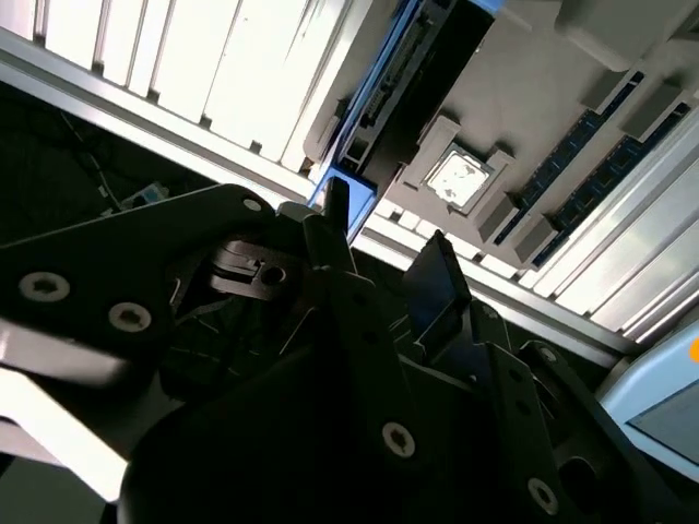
Seen from the camera, the spot at (309, 107) lies at a depth of 304mm.
The camera depth at the spot at (695, 348) is 353mm.
The nearer to the camera, of the spot at (418, 350) and the spot at (21, 374), is the spot at (21, 374).
For the spot at (566, 180) versus the spot at (138, 189), closer to the camera is the spot at (566, 180).
Going straight from the spot at (566, 180) to the spot at (138, 189) covers 1227mm.
The camera depth at the spot at (607, 84) is 264mm.
